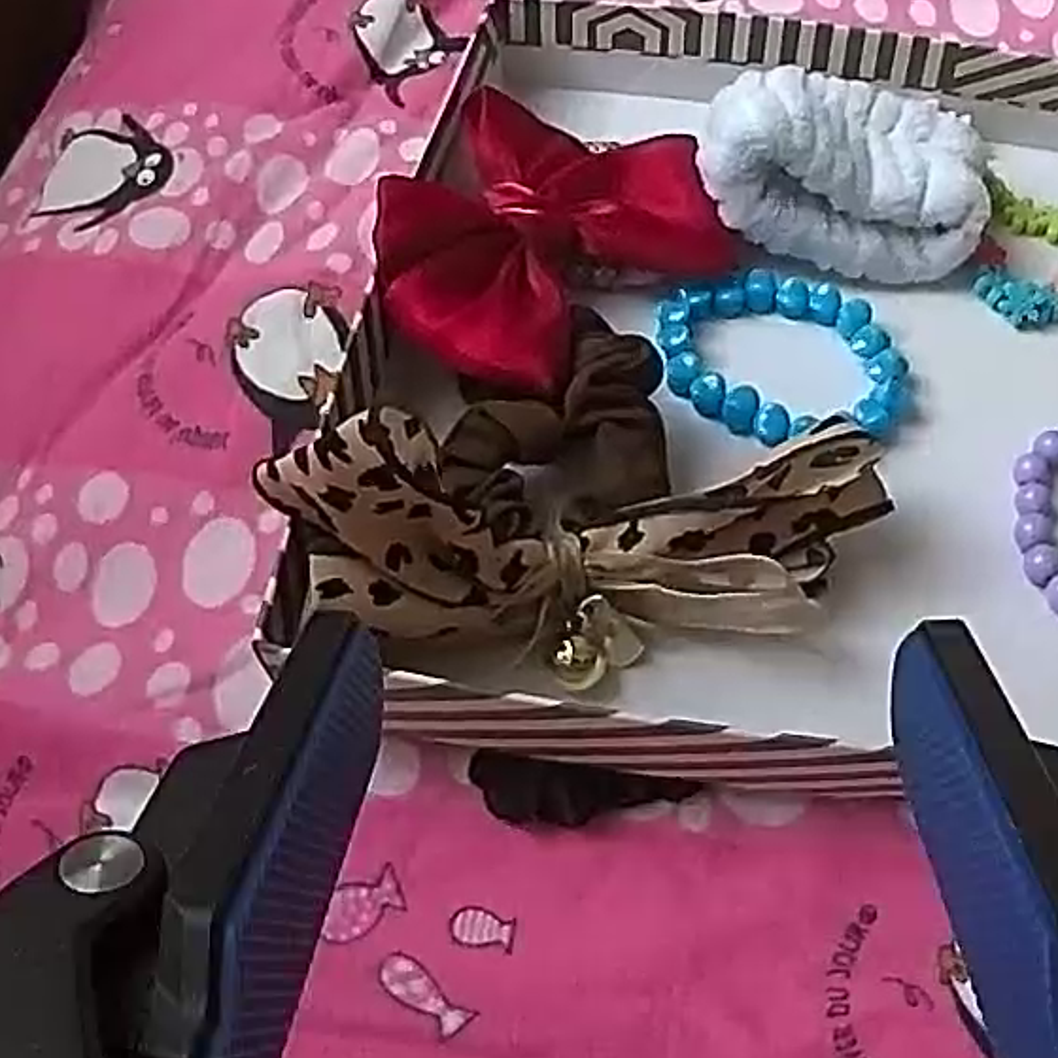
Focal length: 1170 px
<question>How long is the white fluffy scrunchie in actual size?</question>
<answer>About 8.2 cm.</answer>
<question>distance from camera to the white fluffy scrunchie?</question>
<answer>About 30.9 cm.</answer>
